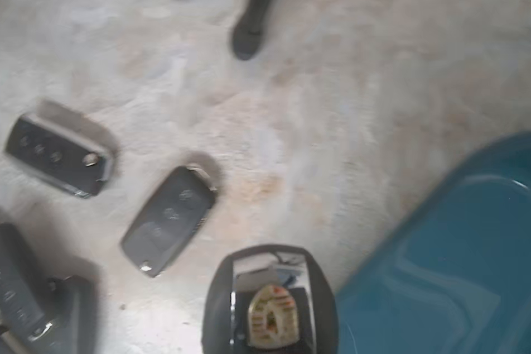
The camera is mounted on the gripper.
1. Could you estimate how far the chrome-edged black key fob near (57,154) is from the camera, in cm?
Roughly 24.1 centimeters from the viewpoint.
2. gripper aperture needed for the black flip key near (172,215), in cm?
That'd be about 3.4 centimeters.
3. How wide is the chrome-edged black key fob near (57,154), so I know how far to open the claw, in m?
The chrome-edged black key fob near (57,154): about 0.035 meters.
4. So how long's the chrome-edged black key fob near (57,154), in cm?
I'd put the chrome-edged black key fob near (57,154) at 7.2 centimeters.
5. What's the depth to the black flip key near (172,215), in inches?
8.9 inches.
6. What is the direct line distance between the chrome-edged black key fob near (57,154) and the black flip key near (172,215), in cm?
Best guess: 8.6 centimeters.
